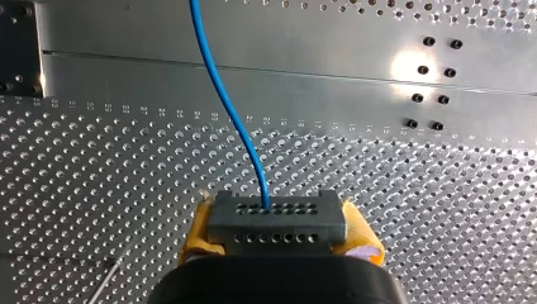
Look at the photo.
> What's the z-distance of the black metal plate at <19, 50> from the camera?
Roughly 40.9 cm from the viewpoint.
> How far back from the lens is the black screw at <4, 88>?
Depth: 41.8 cm.
